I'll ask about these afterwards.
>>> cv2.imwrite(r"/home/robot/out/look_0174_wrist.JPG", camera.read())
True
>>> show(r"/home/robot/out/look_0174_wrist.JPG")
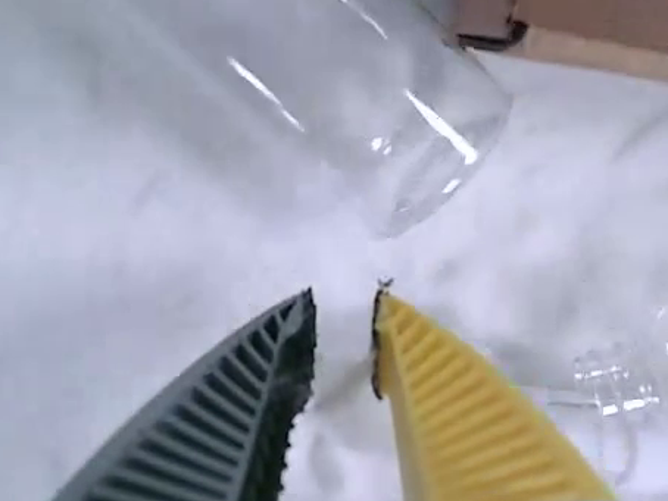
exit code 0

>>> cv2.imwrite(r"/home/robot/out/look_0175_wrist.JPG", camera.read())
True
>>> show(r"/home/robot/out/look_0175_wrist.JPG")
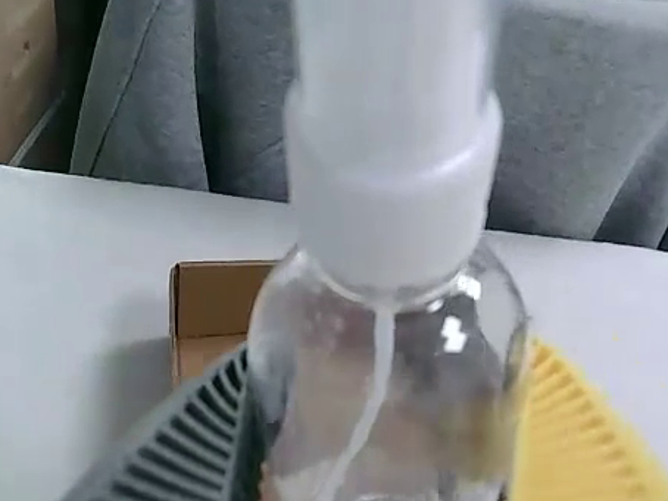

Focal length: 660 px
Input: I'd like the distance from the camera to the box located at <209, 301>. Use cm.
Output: About 38.9 centimetres
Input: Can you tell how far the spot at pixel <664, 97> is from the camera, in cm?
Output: About 49.8 centimetres
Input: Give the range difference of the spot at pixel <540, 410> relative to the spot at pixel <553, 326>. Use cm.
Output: About -33.3 centimetres
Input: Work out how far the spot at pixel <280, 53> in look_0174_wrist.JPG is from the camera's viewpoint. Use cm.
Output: About 15.1 centimetres
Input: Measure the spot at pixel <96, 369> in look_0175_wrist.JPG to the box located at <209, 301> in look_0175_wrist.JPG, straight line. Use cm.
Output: About 6.8 centimetres
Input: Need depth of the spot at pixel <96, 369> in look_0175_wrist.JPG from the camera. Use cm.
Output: About 36.7 centimetres
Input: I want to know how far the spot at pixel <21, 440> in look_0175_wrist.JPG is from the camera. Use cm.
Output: About 33.6 centimetres
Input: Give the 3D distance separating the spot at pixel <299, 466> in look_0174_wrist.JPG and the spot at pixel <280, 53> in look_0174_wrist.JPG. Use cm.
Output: About 11.1 centimetres
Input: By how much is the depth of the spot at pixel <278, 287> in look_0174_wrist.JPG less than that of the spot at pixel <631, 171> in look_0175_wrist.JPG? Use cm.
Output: 37.9 centimetres
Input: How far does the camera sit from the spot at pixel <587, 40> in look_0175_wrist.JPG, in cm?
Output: About 47.1 centimetres
